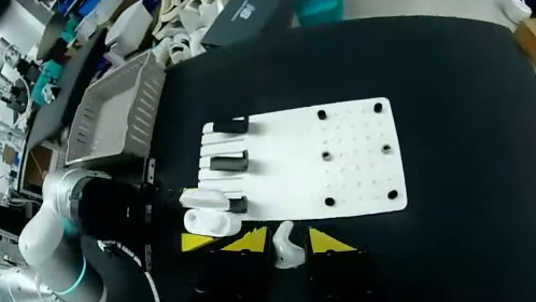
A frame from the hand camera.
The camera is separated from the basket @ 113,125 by 0.479 m.
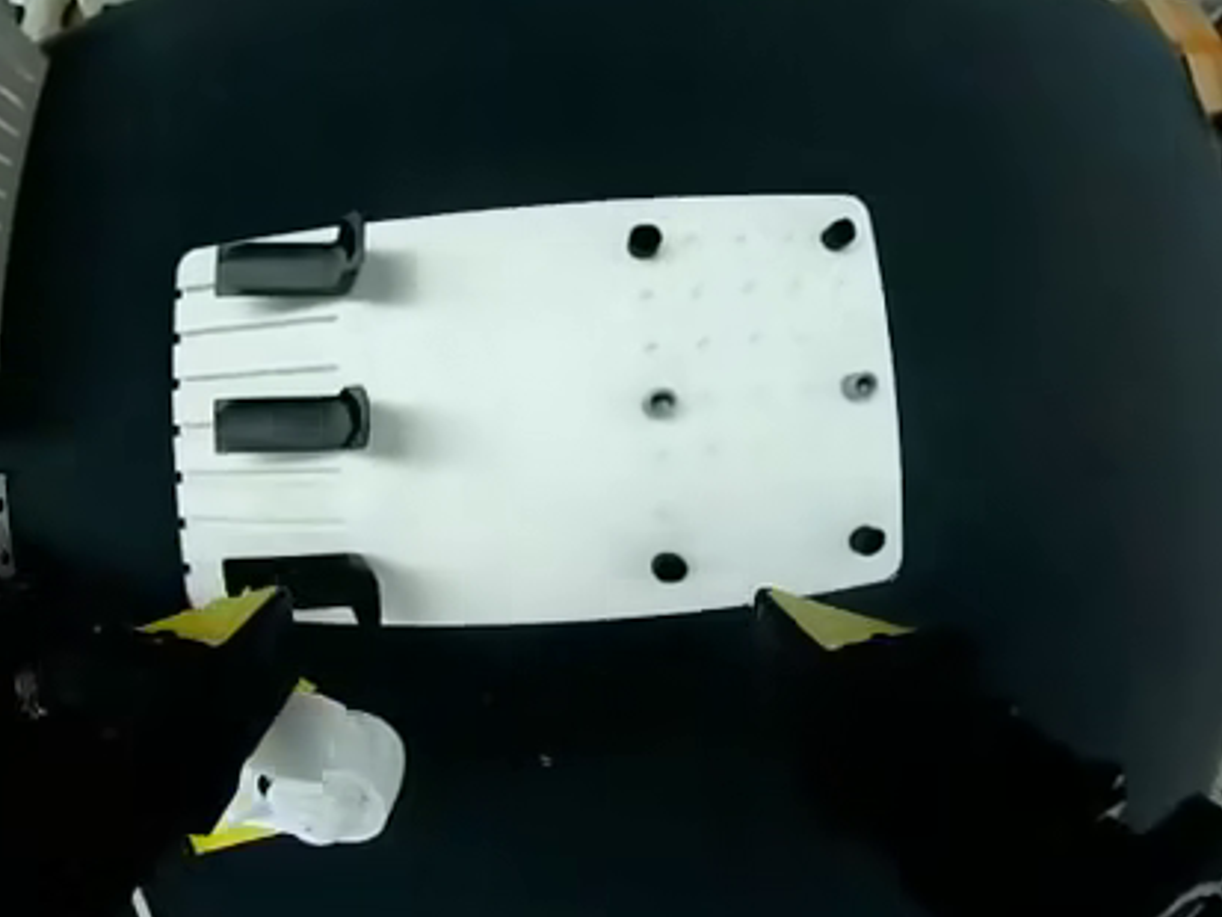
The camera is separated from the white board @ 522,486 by 0.226 m.
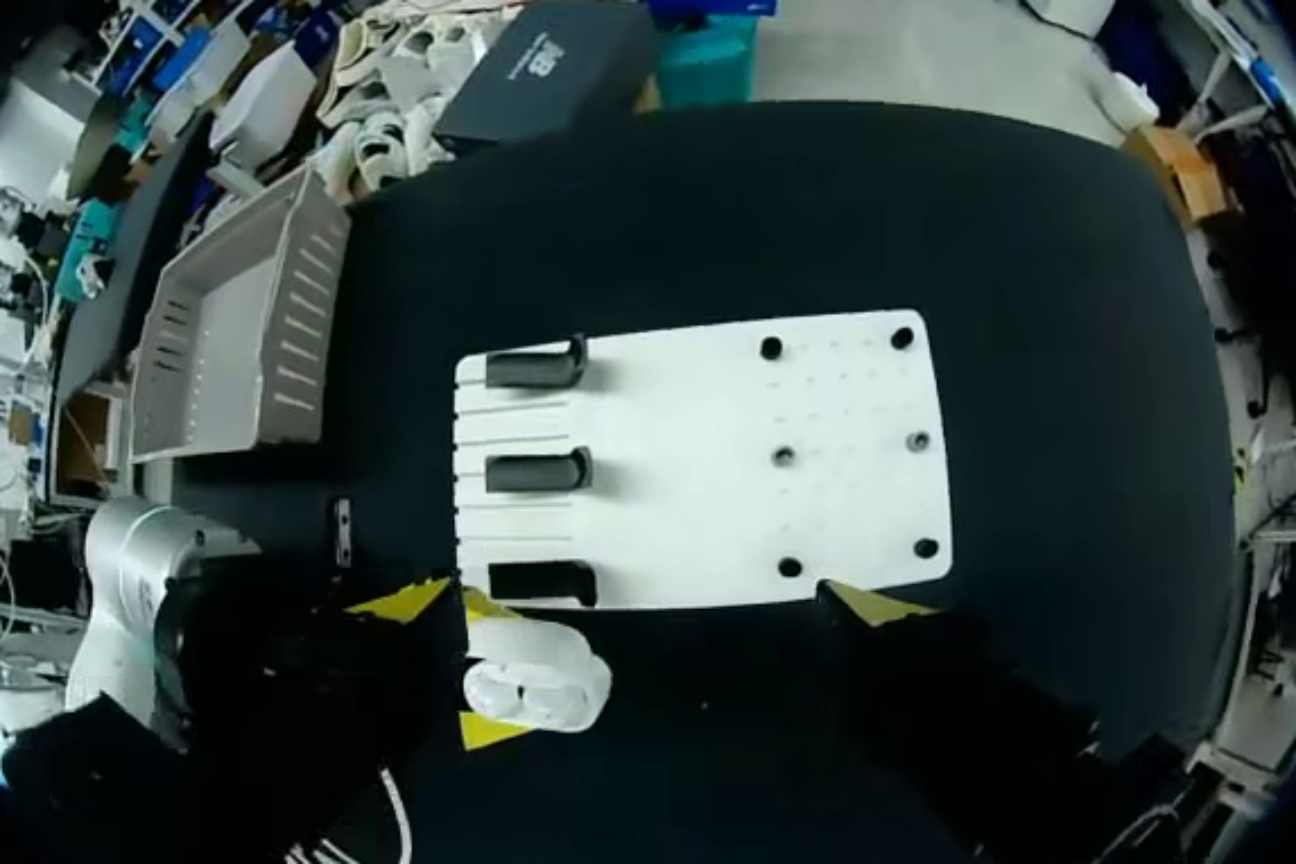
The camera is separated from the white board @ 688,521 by 0.257 m.
